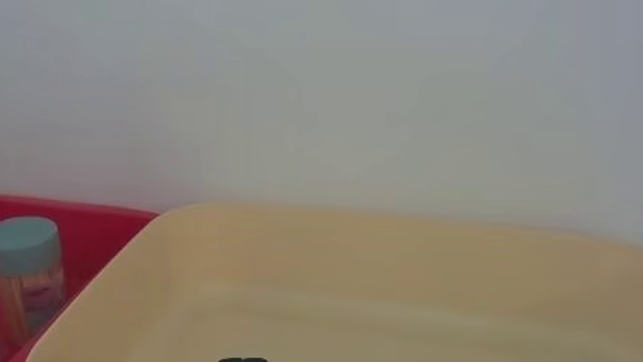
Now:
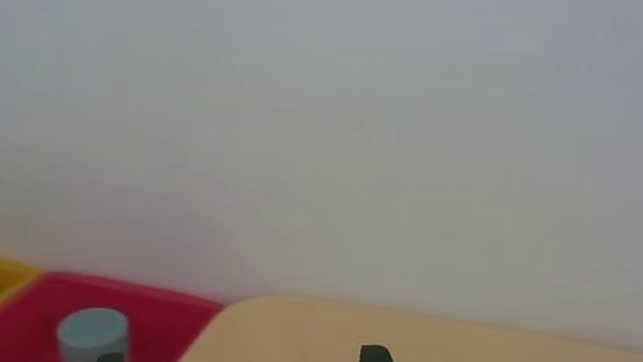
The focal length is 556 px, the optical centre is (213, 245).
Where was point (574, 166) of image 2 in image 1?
[502, 43]
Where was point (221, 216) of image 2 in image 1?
[153, 120]
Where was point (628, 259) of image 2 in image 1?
[554, 139]
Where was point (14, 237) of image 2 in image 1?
out of view
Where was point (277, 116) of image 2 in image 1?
[207, 5]
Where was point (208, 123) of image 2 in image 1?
[135, 17]
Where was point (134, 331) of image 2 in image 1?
[67, 250]
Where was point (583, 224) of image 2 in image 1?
[512, 105]
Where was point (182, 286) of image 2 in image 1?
[116, 202]
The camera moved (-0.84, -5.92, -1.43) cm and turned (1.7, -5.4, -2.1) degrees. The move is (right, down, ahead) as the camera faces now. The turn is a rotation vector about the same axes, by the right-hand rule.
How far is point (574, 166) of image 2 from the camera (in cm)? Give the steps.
In image 1: (502, 43)
Lens distortion: small
Corrected for the turn = (502, 43) rotated by (-1.7, 5.4, 2.1) degrees = (576, 63)
Parallax in y = 63 − 166 = -103 px
Pixels from centre = 63 − 245 = -182 px
Depth = (focal length × move down − pixels from centre × move ahead) / parallax = (556 × (-5.92) − (-182) × (-1.43)) / (-103) = (-3291.52 − 260.26) / (-103) = -3551.78 / (-103) = 34.5 cm
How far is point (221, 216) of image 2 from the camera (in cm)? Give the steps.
In image 1: (153, 120)
Lens distortion: small
Corrected for the turn = (153, 120) rotated by (-1.7, 5.4, 2.1) degrees = (210, 137)
Parallax in y = 137 − 216 = -79 px
Pixels from centre = 137 − 245 = -108 px
Depth = (focal length × move down − pixels from centre × move ahead) / parallax = (556 × (-5.92) − (-108) × (-1.43)) / (-79) = (-3291.52 − 154.44) / (-79) = -3445.96 / (-79) = 43.6 cm
